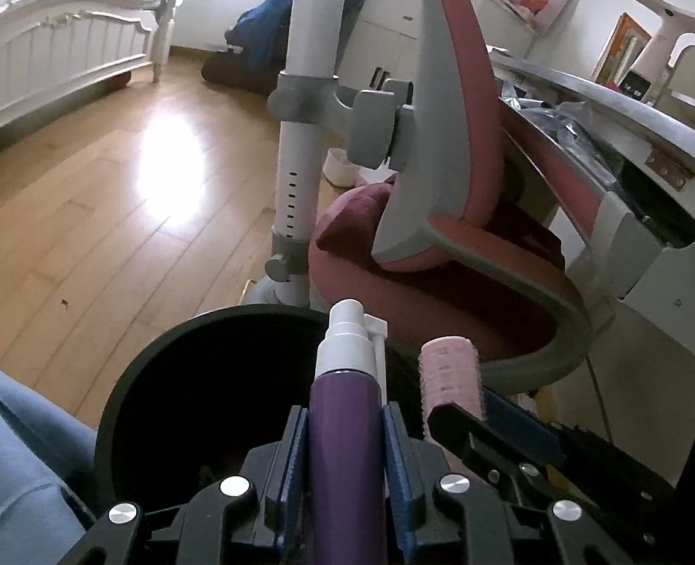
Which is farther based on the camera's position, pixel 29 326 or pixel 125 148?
pixel 125 148

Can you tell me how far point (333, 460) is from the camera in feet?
0.30

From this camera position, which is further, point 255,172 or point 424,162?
point 255,172

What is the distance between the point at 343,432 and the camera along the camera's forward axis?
9.7cm

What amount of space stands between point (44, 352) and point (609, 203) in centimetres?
95.9

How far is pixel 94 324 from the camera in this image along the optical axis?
2.348 ft

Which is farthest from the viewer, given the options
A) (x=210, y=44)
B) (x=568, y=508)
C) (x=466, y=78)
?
(x=210, y=44)

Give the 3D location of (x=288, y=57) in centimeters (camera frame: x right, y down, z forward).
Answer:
(-8.6, -34.0, 48.0)

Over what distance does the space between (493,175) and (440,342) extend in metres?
0.23

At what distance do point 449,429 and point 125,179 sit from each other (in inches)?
54.53

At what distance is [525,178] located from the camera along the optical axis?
778 mm

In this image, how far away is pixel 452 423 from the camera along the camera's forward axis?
142mm

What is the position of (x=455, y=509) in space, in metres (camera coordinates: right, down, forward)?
(0.023, 0.047, 0.065)

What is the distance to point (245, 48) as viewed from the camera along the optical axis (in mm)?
2037

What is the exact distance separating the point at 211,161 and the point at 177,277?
0.70 m

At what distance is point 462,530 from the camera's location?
0.06 metres

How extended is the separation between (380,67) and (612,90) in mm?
2100

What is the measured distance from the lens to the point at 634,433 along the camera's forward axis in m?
0.50

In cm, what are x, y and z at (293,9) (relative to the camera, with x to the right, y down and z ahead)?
(-7.7, -40.5, 43.4)

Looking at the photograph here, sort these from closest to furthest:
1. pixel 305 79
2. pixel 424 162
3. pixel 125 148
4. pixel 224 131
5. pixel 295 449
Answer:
1. pixel 295 449
2. pixel 424 162
3. pixel 305 79
4. pixel 125 148
5. pixel 224 131

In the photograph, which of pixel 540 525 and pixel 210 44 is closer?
pixel 540 525

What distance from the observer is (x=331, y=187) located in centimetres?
152.7

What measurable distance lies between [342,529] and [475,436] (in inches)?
2.90
